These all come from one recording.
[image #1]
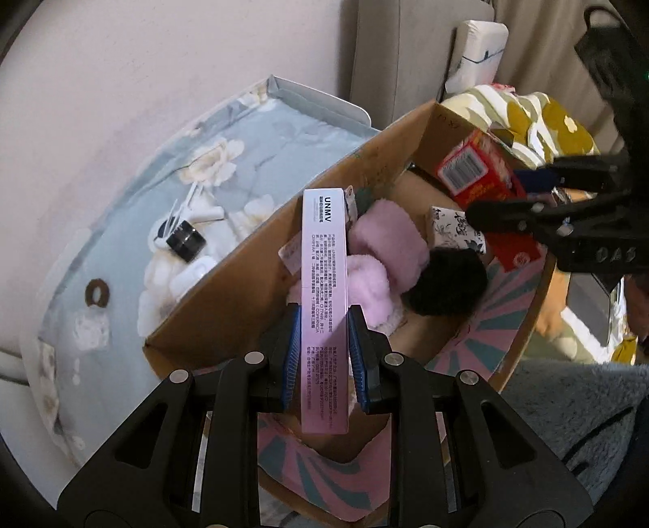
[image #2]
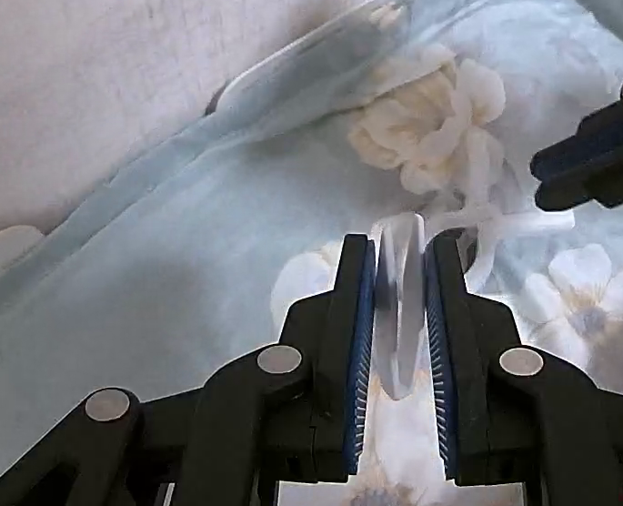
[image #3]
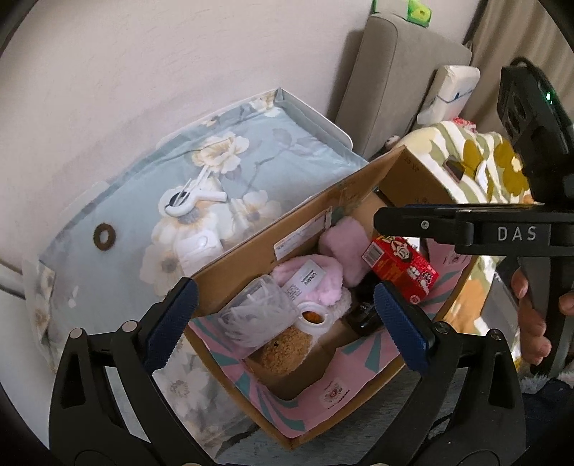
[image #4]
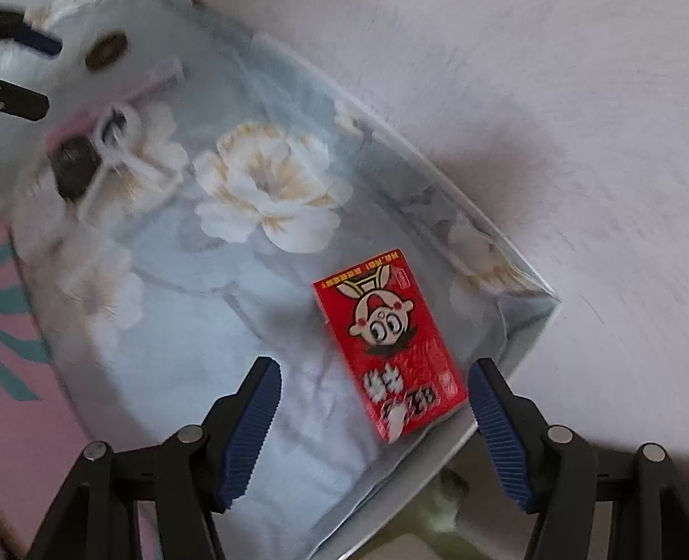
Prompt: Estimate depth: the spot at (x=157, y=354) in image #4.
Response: About 171 millimeters.

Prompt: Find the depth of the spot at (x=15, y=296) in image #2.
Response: About 245 millimeters.

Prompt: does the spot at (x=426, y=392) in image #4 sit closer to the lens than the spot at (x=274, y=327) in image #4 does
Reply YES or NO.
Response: YES.

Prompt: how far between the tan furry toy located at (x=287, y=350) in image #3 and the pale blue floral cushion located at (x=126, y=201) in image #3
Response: About 342 millimeters.

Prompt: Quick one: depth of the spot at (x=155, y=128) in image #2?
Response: About 247 millimeters.

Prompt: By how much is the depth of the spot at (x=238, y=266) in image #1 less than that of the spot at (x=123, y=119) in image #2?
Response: 89 millimeters.

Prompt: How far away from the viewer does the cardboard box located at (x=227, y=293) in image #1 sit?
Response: About 144 millimeters.

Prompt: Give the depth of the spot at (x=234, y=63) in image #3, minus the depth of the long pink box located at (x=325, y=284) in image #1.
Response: 150 millimeters.

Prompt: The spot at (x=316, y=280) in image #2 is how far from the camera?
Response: About 259 millimeters.

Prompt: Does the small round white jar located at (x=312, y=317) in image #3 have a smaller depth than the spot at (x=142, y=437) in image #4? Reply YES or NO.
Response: NO.

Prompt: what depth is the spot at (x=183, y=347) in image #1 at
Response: About 137 millimeters.

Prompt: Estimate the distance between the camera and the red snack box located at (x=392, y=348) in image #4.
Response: About 158 millimeters.

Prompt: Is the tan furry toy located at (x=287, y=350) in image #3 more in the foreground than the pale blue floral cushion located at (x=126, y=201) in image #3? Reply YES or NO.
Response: YES.

